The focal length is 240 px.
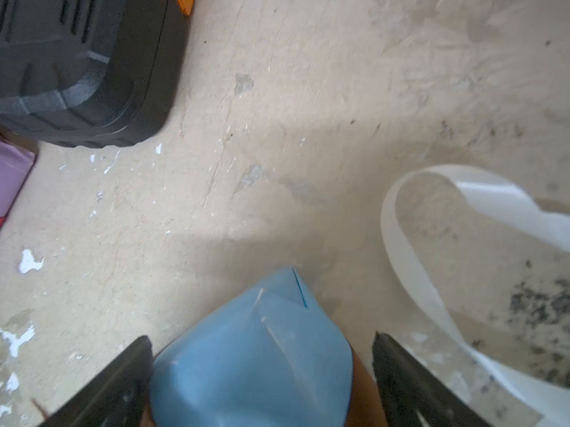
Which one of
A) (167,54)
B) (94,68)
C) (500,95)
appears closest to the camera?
(94,68)

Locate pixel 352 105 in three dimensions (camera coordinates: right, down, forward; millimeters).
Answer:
(44, -69, 169)

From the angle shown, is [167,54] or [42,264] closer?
[167,54]

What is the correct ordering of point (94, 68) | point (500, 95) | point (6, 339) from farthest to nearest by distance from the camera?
point (6, 339) > point (500, 95) > point (94, 68)

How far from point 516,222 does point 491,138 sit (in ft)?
0.152

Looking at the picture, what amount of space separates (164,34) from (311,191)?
15.3 centimetres

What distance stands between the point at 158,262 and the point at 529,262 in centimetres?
23.1

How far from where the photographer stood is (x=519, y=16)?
15.8 cm

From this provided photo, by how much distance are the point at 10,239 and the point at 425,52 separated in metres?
0.382

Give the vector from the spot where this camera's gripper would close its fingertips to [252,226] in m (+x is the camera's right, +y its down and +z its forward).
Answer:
(-0.015, -0.042, 0.074)

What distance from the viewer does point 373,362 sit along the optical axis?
3.96 inches

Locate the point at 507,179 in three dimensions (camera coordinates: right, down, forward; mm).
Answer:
(124, -18, 148)

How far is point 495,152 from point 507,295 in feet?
0.244

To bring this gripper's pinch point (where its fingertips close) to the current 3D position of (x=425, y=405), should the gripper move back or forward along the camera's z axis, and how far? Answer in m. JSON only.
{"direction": "back", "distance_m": 0.024}

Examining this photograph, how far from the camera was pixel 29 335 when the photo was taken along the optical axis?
0.191 meters

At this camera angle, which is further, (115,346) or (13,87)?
(115,346)

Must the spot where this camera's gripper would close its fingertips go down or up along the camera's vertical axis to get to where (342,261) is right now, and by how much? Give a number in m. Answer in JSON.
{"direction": "up", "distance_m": 0.022}

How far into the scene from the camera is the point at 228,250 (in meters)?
0.170

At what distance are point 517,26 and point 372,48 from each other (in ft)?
0.262

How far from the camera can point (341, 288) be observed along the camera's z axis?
0.505 ft

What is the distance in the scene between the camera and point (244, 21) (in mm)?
193

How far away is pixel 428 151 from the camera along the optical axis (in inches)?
6.17

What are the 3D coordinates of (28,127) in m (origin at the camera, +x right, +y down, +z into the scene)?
(-0.193, -0.060, 0.161)

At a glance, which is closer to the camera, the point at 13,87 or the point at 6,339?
the point at 13,87

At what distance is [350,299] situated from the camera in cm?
15.2

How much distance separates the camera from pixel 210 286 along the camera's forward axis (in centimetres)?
16.9

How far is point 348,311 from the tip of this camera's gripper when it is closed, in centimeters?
7.4
